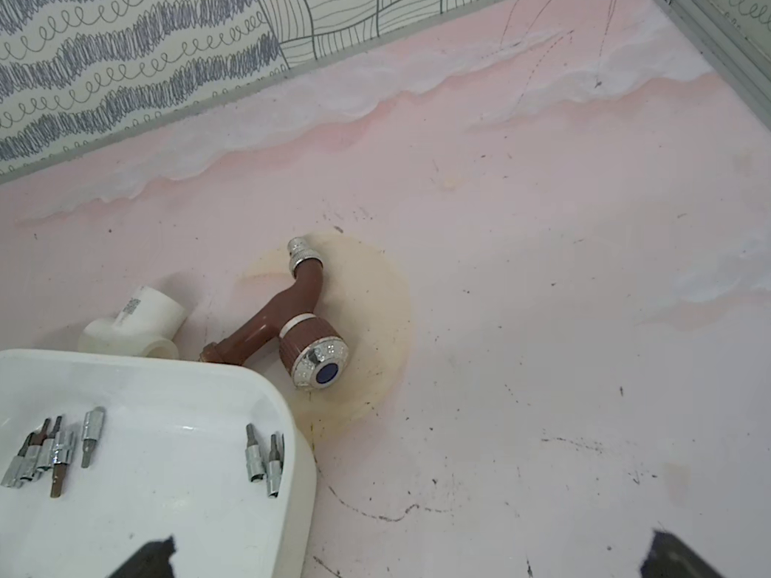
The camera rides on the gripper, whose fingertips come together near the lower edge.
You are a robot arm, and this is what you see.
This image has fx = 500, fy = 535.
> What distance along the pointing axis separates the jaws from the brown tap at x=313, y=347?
18.3 cm.
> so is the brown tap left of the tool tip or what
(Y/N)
Y.
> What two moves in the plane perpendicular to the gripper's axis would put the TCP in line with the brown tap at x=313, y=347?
5.5 cm to the left / 7.7 cm down.
